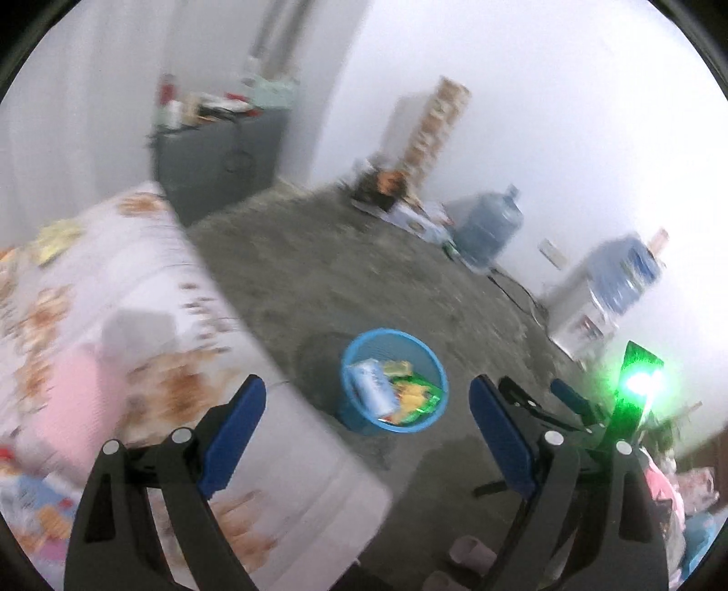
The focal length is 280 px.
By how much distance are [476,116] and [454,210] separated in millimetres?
572

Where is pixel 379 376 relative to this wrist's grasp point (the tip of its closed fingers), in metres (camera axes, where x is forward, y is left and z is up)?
(0.477, -0.034, -0.120)

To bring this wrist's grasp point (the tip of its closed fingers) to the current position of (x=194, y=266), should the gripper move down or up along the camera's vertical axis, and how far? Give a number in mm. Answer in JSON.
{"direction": "up", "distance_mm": 87}

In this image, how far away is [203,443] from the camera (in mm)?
66

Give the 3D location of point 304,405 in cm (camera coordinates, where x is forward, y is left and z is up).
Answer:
(27.3, 6.2, -10.3)

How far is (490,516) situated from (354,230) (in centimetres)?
127.3

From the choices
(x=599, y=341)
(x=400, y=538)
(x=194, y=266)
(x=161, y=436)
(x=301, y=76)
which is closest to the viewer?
(x=161, y=436)

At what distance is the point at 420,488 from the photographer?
0.657 m

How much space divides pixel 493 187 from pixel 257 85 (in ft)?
4.111

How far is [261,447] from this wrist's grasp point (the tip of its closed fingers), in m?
0.140

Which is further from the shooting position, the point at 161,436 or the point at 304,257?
the point at 304,257

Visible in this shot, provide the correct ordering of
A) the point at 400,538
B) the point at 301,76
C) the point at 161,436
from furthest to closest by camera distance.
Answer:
the point at 301,76
the point at 400,538
the point at 161,436

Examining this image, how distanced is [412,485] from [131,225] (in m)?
0.854

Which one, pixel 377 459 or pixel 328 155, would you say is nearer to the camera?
pixel 377 459

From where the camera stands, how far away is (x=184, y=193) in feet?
2.691

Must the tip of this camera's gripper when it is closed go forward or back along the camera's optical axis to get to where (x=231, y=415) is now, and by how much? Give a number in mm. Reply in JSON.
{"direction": "back", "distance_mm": 49}

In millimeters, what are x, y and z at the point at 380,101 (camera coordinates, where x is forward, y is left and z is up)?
(1189, -87, 1080)

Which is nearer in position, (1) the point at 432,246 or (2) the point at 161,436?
(2) the point at 161,436

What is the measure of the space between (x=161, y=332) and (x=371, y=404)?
434mm

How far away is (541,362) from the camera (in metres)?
1.159

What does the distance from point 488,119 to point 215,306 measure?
4.901 ft

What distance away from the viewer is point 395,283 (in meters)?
1.118

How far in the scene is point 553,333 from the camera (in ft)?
4.202

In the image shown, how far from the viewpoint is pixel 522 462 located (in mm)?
63

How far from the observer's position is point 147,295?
0.242 m

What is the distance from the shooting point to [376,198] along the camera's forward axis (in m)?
1.244

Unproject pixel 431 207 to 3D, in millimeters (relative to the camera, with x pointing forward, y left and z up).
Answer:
(1444, -370, 543)
